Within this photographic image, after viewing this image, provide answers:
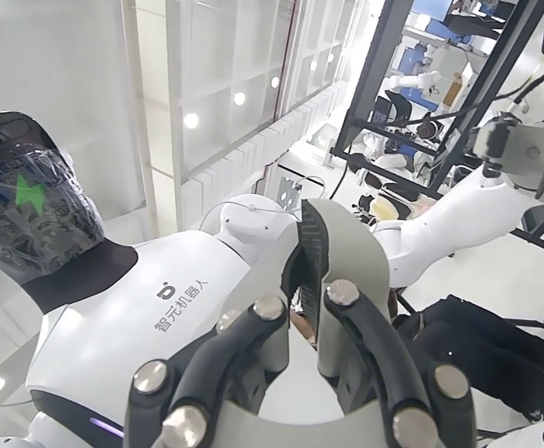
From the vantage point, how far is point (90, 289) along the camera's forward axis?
0.413 metres

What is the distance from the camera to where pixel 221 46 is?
368.1cm

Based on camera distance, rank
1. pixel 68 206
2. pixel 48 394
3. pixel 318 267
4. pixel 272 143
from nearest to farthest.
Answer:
pixel 318 267 → pixel 48 394 → pixel 68 206 → pixel 272 143

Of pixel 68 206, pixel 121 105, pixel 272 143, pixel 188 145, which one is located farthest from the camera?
pixel 272 143

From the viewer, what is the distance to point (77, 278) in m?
0.428

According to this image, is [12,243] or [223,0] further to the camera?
[223,0]

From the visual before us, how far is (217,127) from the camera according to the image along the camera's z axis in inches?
173.11

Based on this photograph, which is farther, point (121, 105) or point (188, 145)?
point (188, 145)

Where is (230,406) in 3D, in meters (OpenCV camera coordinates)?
(-0.008, 0.038, 0.069)

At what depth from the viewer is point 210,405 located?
67 millimetres

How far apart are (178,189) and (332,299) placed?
12.543 ft

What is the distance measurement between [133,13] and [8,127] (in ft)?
9.628

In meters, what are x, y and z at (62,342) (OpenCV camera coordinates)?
(-0.228, 0.130, 0.374)

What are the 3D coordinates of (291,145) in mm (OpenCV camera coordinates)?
(321, -1360, 5497)

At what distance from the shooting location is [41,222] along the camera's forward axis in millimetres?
406

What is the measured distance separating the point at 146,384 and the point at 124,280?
0.358 meters

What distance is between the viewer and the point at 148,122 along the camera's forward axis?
3.312 metres

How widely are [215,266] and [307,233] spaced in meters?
0.335

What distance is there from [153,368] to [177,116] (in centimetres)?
356.5

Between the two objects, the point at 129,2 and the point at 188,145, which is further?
the point at 188,145

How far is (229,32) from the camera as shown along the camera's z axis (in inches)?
143.32

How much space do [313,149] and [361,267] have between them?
19.033 ft

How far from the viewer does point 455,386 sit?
65mm
